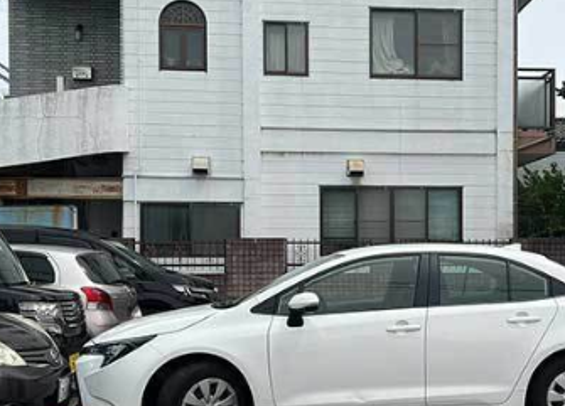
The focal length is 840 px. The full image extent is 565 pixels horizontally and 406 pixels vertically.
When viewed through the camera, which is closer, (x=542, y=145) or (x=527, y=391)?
(x=527, y=391)

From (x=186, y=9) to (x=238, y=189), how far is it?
3770 mm

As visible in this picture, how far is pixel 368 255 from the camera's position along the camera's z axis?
6.32m

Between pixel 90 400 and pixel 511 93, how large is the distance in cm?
1317

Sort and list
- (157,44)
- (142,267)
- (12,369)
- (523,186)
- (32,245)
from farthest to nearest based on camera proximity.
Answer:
(523,186)
(157,44)
(142,267)
(32,245)
(12,369)

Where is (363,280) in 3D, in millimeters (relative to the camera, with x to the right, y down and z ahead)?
(599, 575, 6178)

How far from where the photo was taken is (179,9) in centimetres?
1745

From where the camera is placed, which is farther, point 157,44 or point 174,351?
point 157,44

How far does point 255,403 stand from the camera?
5.94 meters

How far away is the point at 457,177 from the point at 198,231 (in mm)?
5452

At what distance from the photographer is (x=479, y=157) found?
17251 millimetres

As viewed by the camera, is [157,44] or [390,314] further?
[157,44]

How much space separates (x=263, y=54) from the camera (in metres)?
17.3

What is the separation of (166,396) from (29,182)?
12355 millimetres

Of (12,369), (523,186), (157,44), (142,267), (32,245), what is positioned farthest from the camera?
(523,186)

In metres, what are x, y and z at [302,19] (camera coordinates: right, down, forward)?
(0.43, -3.71, 17.32)

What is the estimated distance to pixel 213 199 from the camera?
17.3 metres

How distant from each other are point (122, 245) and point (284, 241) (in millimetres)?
3981

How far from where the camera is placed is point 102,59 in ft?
62.5

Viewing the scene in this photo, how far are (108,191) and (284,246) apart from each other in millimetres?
3822

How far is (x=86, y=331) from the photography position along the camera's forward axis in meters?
8.90

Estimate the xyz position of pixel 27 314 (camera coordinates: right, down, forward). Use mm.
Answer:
(-2339, 1035, 7948)

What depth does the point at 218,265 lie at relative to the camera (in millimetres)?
16400
